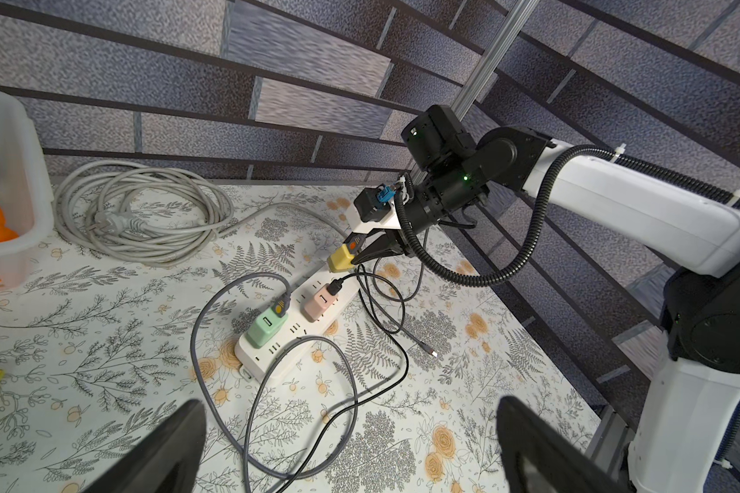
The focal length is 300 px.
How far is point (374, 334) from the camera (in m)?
0.519
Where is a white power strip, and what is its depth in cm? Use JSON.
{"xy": [255, 358], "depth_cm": 38.0}
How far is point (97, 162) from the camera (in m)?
0.473
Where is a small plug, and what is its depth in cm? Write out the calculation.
Position in the image: (323, 299)
Endpoints: (305, 316), (331, 293)
Size in pixels = sqrt((331 - 305)**2 + (316 - 293)**2) = 35 px
True size ~ 4.9 cm
Depth = focal length * true size / size in pixels = 300 * 4.9 / 35 = 42.0 cm
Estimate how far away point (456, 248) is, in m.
0.822
